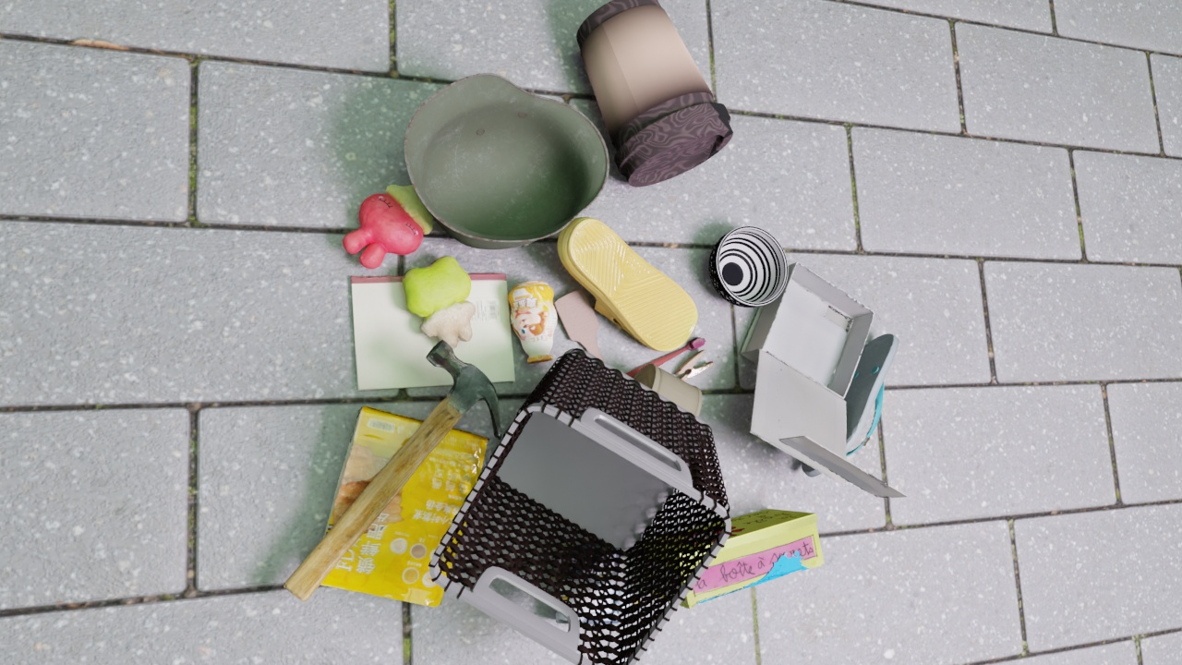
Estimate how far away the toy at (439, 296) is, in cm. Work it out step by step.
Endpoints: (450, 255), (451, 347)
Actual size ≈ 11.9 cm
Apparent size = √((451 − 450)² + (347 − 255)²) = 92 px
Focal length ≈ 850 px
Distance = focal length × actual size ÷ apparent size = 850 × 11.9 ÷ 92 = 109.9 cm
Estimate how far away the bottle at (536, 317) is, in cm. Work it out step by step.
Endpoints: (527, 281), (539, 362)
Actual size ≈ 11.2 cm
Apparent size = √((539 − 527)² + (362 − 281)²) = 82 px
Distance = focal length × actual size ÷ apparent size = 850 × 11.2 ÷ 82 = 116.1 cm
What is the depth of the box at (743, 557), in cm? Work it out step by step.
Endpoints: (683, 602), (823, 556)
Actual size ≈ 20.3 cm
Apparent size = √((823 − 683)² + (602 − 556)²) = 147 px
Distance = focal length × actual size ÷ apparent size = 850 × 20.3 ÷ 147 = 117.4 cm
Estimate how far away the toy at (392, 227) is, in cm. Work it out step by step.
Endpoints: (346, 252), (421, 204)
Actual size ≈ 11.6 cm
Apparent size = √((421 − 346)² + (252 − 204)²) = 89 px
Distance = focal length × actual size ÷ apparent size = 850 × 11.6 ÷ 89 = 110.8 cm
